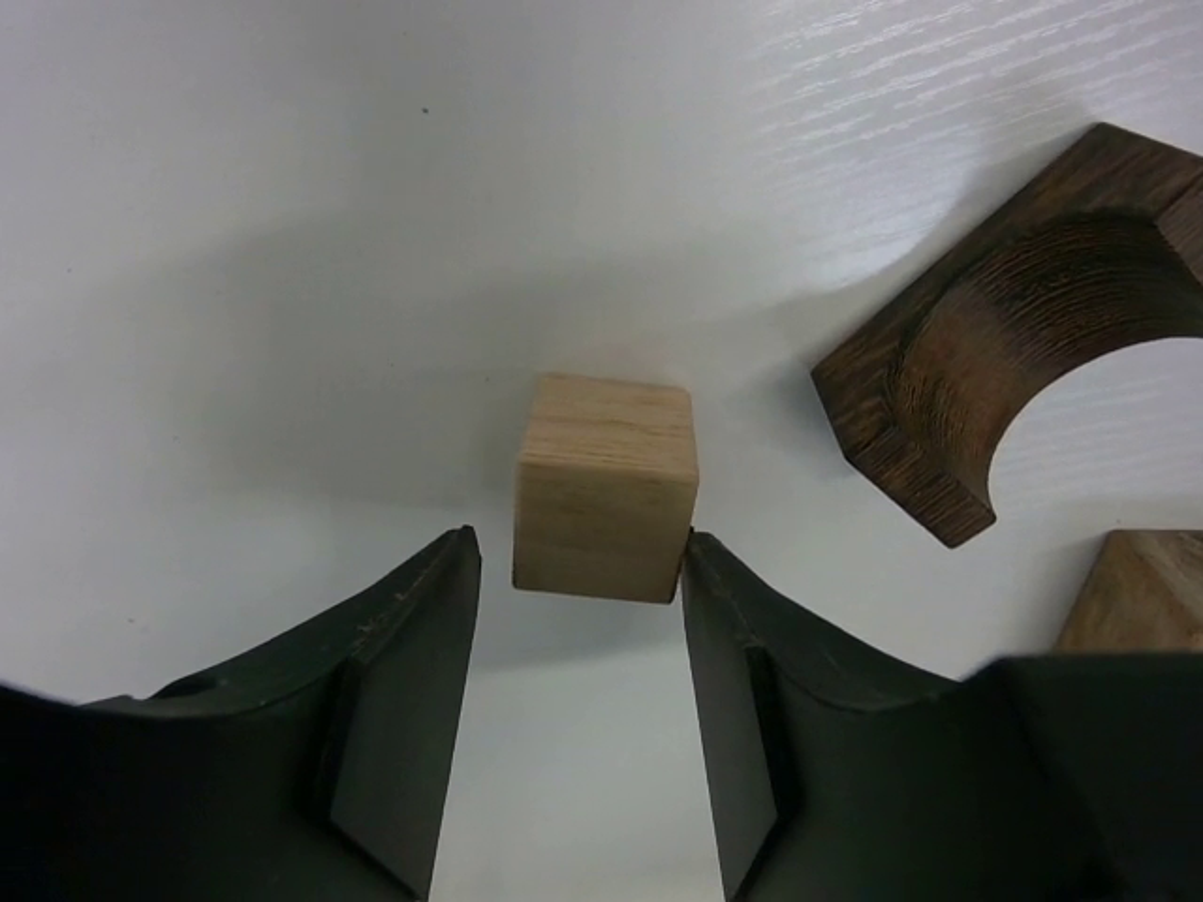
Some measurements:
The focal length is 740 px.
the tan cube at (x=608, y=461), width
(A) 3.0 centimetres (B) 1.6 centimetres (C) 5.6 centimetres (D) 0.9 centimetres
A
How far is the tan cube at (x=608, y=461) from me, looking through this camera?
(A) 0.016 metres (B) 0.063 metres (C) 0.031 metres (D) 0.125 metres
D
